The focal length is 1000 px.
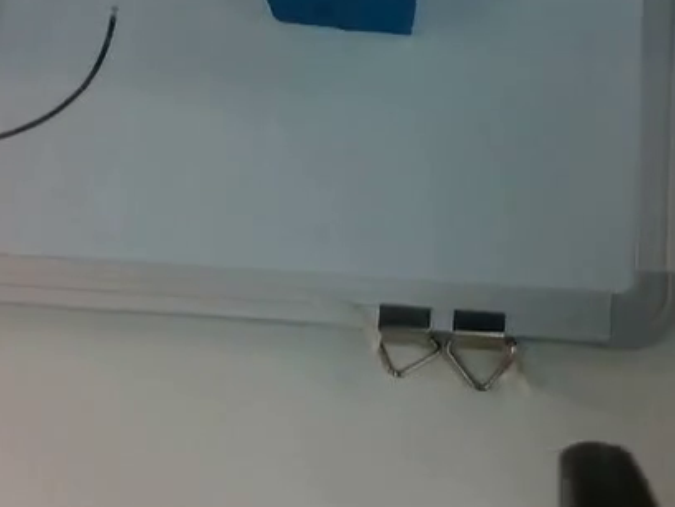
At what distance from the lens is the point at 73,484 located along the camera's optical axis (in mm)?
346

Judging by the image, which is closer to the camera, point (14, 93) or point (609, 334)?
point (609, 334)

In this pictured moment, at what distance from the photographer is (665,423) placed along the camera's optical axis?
32.2cm

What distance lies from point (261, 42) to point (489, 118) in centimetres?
8.7

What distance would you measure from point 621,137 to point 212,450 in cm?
17.4

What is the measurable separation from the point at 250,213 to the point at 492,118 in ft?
0.298

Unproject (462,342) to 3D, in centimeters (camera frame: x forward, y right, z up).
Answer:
(33.5, 4.2, -3.0)

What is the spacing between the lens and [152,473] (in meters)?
0.343

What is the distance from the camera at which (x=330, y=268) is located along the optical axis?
13.51 inches

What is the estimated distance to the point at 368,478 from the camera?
1.090ft

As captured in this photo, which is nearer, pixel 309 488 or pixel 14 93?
pixel 309 488

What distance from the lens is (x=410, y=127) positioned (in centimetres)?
35.0

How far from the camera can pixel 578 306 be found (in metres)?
0.327

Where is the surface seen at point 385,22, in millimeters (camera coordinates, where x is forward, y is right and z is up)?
(350, 17, 81)

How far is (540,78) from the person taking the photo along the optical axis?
347mm

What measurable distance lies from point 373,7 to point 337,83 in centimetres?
3.2

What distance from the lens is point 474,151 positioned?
0.345 meters

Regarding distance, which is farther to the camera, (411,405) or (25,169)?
(25,169)

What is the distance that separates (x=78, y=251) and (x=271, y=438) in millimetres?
94

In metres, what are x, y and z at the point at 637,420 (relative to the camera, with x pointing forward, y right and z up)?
(0.324, 0.098, -0.054)

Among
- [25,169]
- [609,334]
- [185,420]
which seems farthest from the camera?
[25,169]

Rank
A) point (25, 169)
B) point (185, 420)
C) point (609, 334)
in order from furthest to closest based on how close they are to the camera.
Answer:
point (25, 169) → point (185, 420) → point (609, 334)

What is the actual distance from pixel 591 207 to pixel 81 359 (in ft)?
0.598
